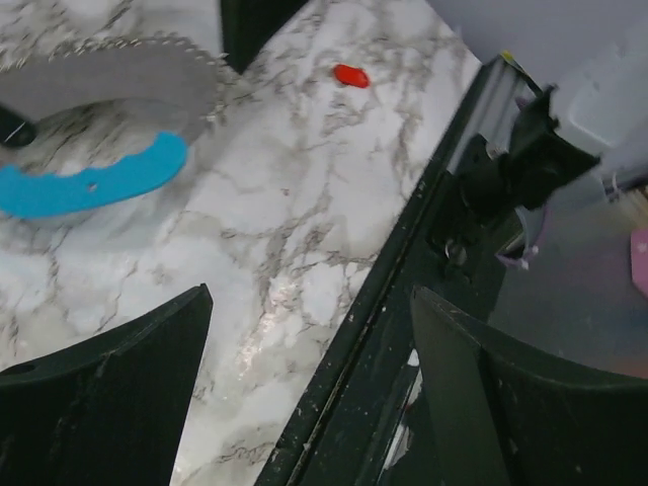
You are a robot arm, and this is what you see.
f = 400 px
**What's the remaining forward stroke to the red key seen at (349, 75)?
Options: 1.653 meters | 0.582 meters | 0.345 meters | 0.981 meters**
0.345 meters

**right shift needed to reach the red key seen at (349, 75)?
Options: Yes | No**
Yes

